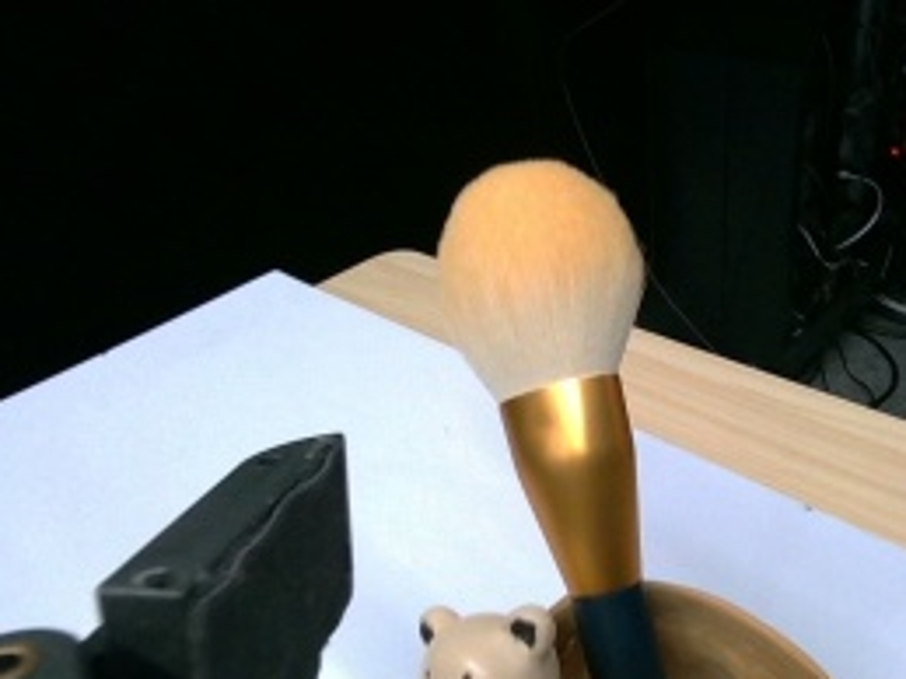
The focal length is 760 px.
If the image is revealed gradually from the bottom up, which of the gold ferrule or the dark blue handle appears first?
(A) the gold ferrule
(B) the dark blue handle
(B)

To spot the dark blue handle near the end of an edge-to-edge sweep of the photo, should the sweep begin at the right or left edge?
(A) left
(B) right
(A)

Reading the photo right to left like a line of Arabic text, do you come to the dark blue handle before or after the photo's centre?
(A) after
(B) before
(B)

